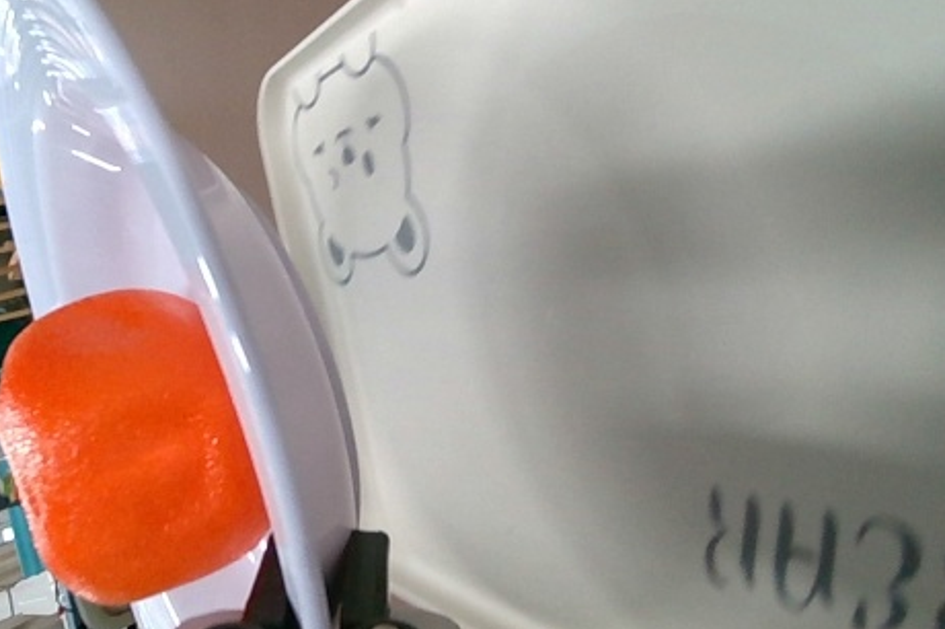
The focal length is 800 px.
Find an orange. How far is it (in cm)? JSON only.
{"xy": [126, 445], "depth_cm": 15.4}
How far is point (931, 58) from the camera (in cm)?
14.9
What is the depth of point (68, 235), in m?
0.238
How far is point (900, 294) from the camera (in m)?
0.163
